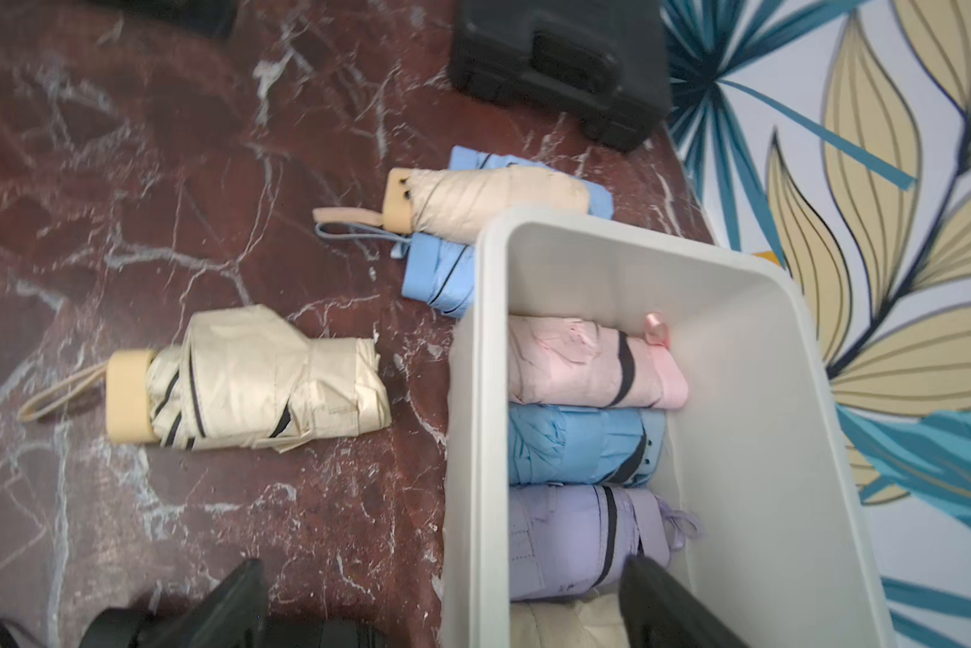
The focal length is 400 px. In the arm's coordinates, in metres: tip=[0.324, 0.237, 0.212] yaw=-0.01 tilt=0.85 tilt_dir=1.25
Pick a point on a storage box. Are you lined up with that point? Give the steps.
Storage box: at (781, 570)
Where the gripper would land if lowered vertically: (352, 523)
Offset right in the image ≈ 0.238 m
Offset up in the image ≈ -0.019 m
Image right, in the arm's axes = (cos(yaw), sin(yaw)) = (cos(-0.01), sin(-0.01)) = (1.000, -0.010)
Image up, in the arm's axes = (-sin(yaw), cos(yaw)) = (0.010, 1.000)
Move = offset right * image right + offset up * image up = 0.238 * (1.000, -0.010) + (-0.019) * (0.010, 1.000) = (0.238, -0.021) m
New position = tip + move = (0.324, 0.237) + (0.238, -0.021) = (0.562, 0.216) m
Length of the move = sqrt(0.238^2 + (-0.021)^2) = 0.239 m
Lined up (within 0.02 m)? 0.239 >= 0.02, so no
